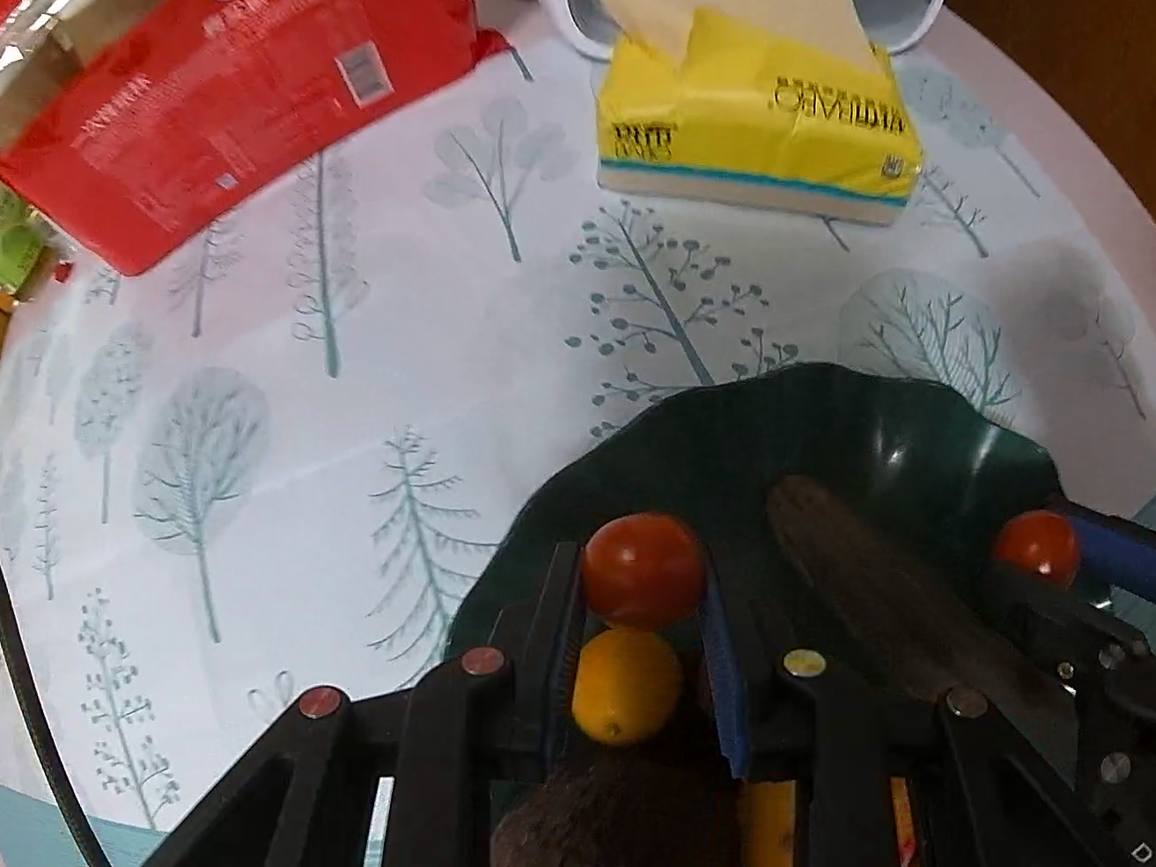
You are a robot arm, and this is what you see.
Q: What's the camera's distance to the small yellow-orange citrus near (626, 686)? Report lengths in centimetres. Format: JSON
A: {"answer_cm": 12.5}
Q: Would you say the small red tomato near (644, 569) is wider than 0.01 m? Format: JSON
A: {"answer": true}
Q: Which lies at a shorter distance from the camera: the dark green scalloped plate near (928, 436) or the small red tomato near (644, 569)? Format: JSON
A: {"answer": "small red tomato"}
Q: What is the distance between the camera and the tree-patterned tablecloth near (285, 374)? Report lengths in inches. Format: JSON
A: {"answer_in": 7.8}
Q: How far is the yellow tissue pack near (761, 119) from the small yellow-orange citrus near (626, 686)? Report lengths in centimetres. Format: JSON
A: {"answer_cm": 19.4}
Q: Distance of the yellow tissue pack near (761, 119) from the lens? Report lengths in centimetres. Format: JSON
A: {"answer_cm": 17.6}
